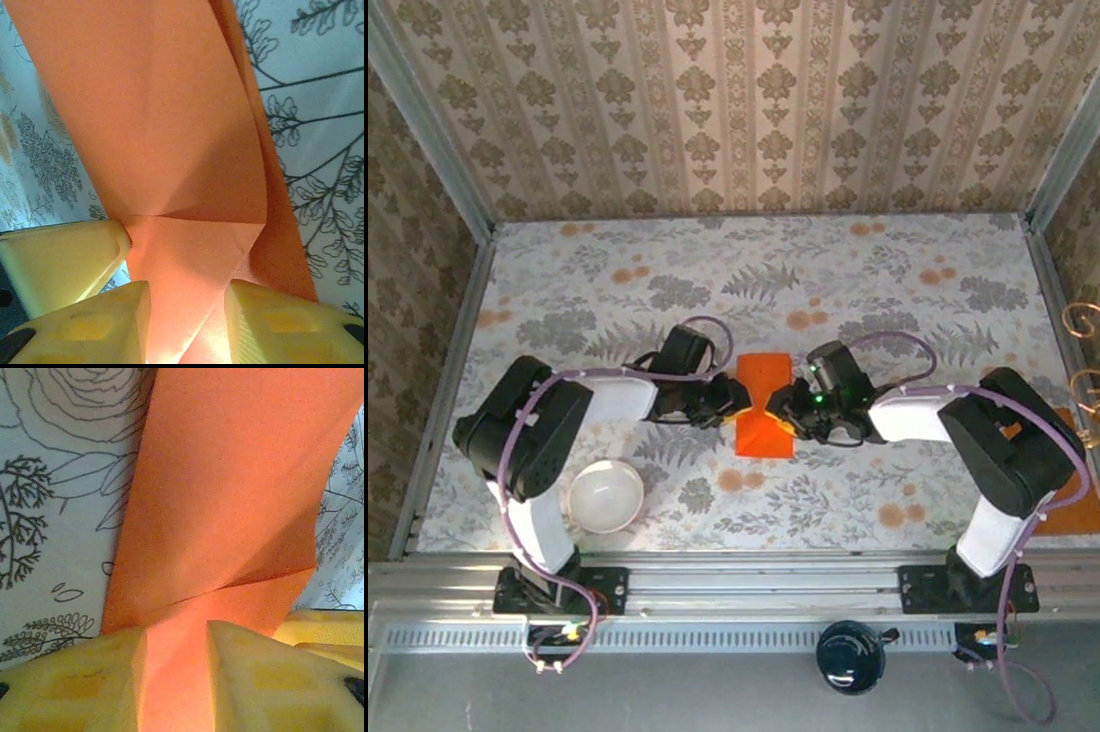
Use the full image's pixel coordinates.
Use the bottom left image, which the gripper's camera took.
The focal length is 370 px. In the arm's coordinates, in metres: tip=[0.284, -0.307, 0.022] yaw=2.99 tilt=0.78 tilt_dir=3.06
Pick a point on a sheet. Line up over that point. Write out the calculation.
Sheet: at (260, 448)
Going straight down, the gripper lands at: (161, 630)
Offset right in the picture ≈ 0.035 m
Offset up in the picture ≈ 0.043 m
Picture right, in the arm's axes = (cos(yaw), sin(yaw)) = (cos(2.99), sin(2.99)) = (-0.989, 0.151)
Picture up, in the arm's axes = (-sin(yaw), cos(yaw)) = (-0.151, -0.989)
Move = offset right * picture right + offset up * picture up = 0.035 * (-0.989, 0.151) + 0.043 * (-0.151, -0.989) = (-0.041, -0.037) m
New position = tip + move = (0.284, -0.307) + (-0.041, -0.037) = (0.243, -0.344) m
Length of the move = sqrt((-0.041)^2 + (-0.037)^2) = 0.055 m
Already lined up (within 0.02 m)? 0.055 >= 0.02, so no
